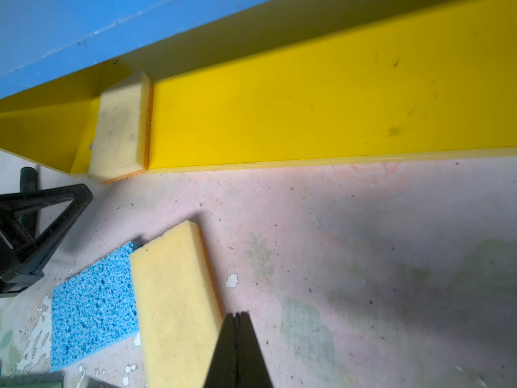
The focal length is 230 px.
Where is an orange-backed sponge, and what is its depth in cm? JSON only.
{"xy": [120, 145], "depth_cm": 25.0}
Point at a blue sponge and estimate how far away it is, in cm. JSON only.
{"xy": [95, 311], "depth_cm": 22.5}
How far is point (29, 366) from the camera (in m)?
0.264
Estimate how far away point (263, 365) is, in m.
0.067
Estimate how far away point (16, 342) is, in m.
0.284
